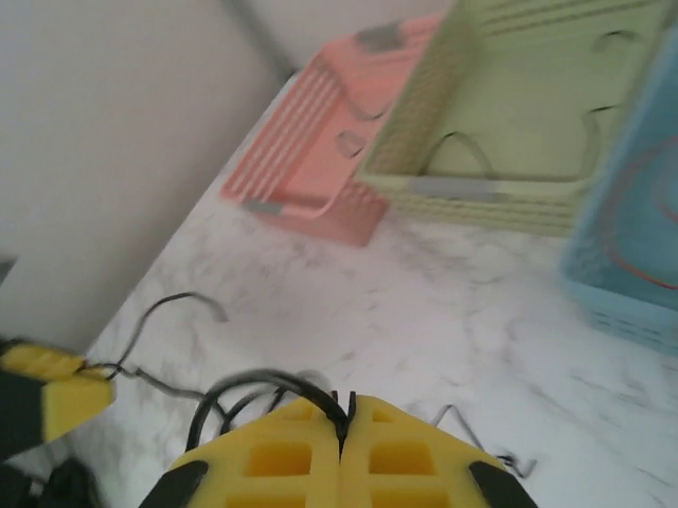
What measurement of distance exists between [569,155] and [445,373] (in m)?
0.233

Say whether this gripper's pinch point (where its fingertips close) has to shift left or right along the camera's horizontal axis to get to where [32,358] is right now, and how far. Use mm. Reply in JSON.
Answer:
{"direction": "left", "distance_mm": 190}

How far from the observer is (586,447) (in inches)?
10.63

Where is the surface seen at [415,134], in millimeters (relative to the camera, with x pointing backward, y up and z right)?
(-466, 137, 85)

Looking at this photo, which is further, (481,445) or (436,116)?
(436,116)

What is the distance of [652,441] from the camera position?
0.255 m

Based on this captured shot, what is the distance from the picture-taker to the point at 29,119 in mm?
602

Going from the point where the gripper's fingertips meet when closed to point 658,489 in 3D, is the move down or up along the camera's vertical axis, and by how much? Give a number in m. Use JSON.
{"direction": "down", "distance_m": 0.100}

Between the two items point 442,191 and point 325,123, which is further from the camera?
point 325,123

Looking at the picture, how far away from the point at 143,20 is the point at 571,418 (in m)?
0.798

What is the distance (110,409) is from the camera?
0.562 m

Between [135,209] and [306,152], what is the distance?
1.113 ft

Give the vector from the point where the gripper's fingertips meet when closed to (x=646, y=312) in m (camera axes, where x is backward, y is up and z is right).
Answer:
(-0.125, 0.006, 0.162)

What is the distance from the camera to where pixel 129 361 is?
1.959 ft

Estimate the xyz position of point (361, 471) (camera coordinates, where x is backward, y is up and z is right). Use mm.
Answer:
(-62, -32, 3)

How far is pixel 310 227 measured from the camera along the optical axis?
48.2 cm

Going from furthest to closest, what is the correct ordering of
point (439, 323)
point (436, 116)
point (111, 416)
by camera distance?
point (111, 416)
point (436, 116)
point (439, 323)

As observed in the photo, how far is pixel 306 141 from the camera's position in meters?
0.622

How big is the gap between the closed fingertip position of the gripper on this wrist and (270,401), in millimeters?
356

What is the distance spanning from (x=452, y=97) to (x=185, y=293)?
45.1cm

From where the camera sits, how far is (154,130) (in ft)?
2.393

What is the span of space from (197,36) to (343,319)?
2.018ft

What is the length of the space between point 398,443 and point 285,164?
567mm

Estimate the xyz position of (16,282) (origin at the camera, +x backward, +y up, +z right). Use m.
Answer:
(-0.636, -0.038, -0.496)

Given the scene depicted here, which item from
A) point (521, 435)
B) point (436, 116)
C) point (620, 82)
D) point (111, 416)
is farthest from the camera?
point (111, 416)

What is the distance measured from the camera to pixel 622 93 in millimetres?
299

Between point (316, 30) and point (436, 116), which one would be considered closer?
point (436, 116)
